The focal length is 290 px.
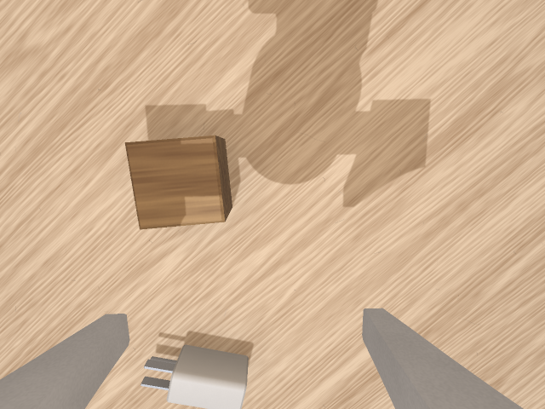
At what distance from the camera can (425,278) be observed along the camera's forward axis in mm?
203

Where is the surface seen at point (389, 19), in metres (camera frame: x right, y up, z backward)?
(0.070, 0.110, -0.172)

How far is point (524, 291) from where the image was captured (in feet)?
0.681

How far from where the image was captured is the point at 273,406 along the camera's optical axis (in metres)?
0.216

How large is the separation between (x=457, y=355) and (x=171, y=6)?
0.303m

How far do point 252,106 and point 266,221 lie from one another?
73 millimetres

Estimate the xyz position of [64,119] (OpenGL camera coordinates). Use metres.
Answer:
(-0.126, 0.051, -0.174)

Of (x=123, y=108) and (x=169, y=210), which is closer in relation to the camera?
(x=169, y=210)

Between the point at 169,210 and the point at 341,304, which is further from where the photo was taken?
the point at 341,304

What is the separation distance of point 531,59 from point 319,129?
0.453 feet

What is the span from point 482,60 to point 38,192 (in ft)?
0.945

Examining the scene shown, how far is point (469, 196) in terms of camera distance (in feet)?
0.634

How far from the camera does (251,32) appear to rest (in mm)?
170

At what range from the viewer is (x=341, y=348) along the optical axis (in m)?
0.210

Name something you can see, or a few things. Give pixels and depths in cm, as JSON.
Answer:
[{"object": "cube", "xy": [180, 181], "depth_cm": 14.1}, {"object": "charger", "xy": [202, 377], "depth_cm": 17.7}]

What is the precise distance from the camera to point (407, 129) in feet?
0.603

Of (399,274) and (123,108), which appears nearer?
(123,108)

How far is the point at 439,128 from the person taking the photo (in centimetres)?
18.4
